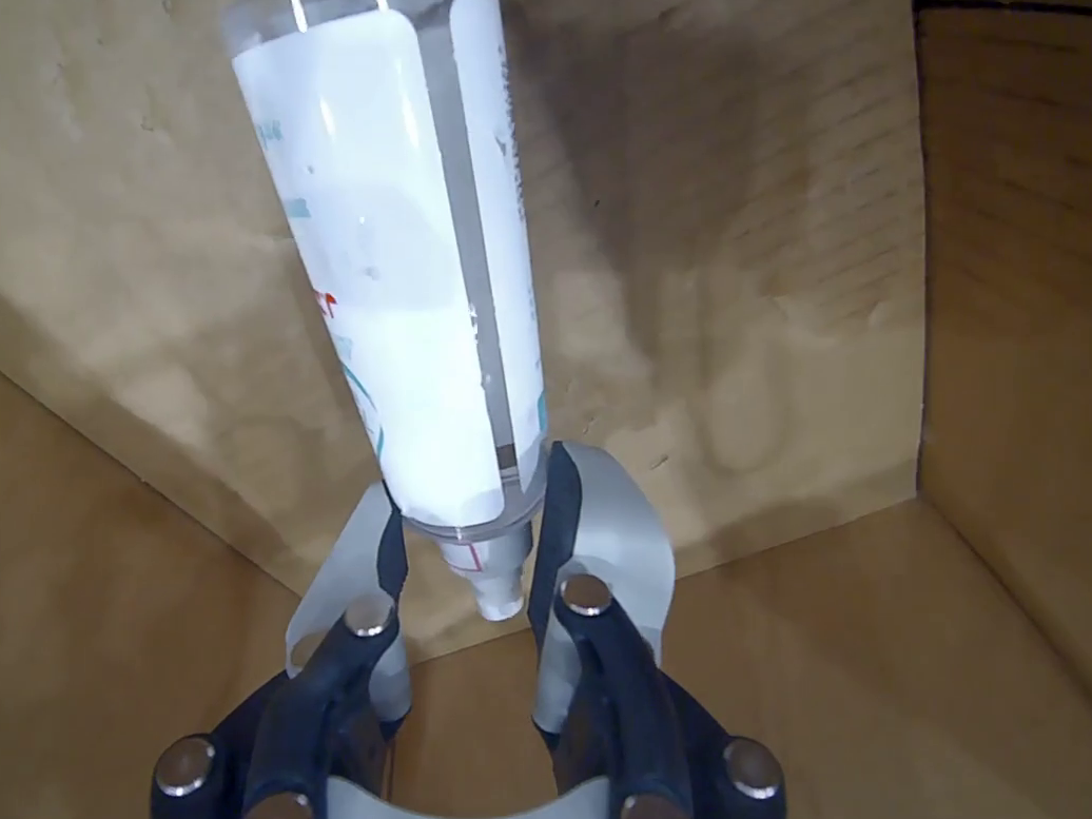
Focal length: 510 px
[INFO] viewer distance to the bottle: 5.6 cm
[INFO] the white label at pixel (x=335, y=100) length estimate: 7.5 cm
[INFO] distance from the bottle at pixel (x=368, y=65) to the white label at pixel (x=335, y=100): 0.5 cm
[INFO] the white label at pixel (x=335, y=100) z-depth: 5.8 cm
